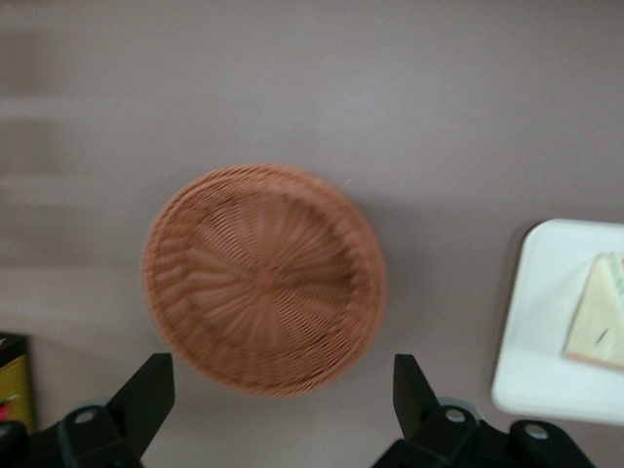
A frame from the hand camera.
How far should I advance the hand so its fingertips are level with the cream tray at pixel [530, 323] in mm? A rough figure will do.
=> approx. 311 millimeters
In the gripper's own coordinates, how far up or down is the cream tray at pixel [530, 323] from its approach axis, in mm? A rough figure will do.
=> 110 millimeters down
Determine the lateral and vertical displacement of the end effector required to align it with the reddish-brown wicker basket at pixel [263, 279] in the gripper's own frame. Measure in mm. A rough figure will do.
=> 52 millimeters to the left, 54 millimeters down
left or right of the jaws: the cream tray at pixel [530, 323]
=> right
